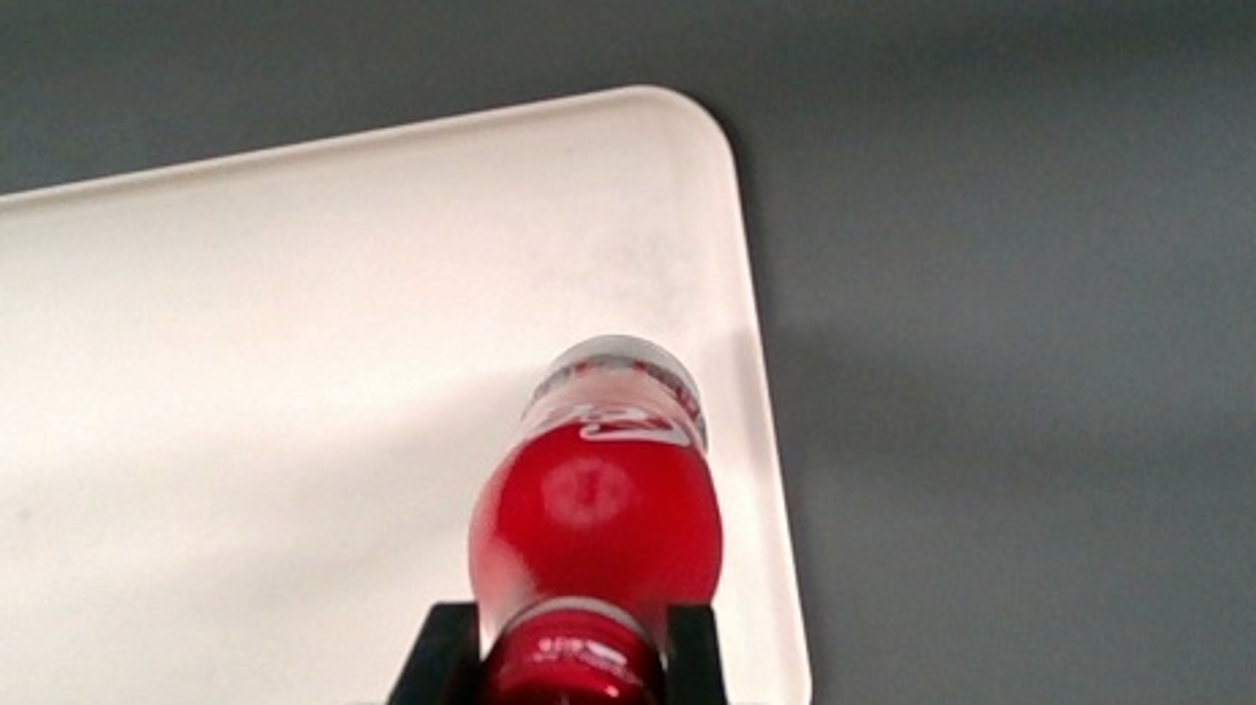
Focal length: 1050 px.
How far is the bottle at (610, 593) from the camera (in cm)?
18.6
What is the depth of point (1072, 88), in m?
0.380
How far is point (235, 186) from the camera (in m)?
0.402
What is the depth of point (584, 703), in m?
0.133
